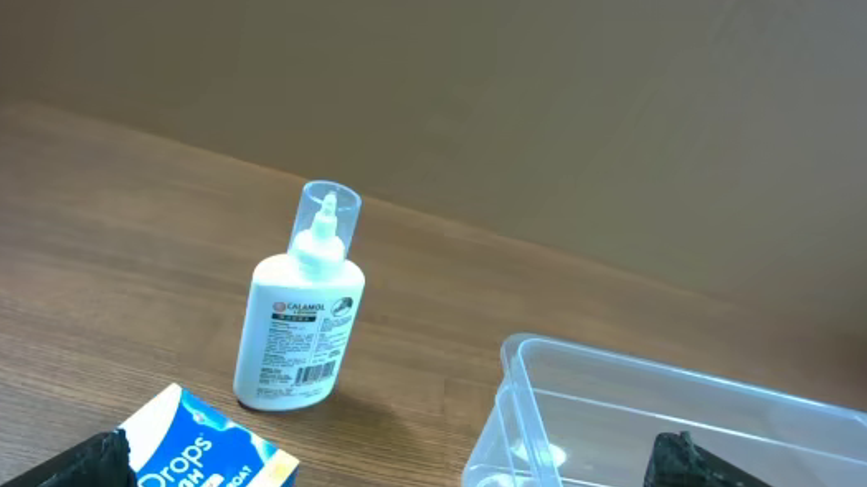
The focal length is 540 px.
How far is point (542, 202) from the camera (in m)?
0.618
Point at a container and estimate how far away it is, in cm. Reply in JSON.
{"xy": [587, 401], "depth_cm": 29.8}
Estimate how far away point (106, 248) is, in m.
0.401
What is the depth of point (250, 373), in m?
0.296
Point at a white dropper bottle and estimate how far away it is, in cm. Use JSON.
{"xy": [304, 294], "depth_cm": 27.1}
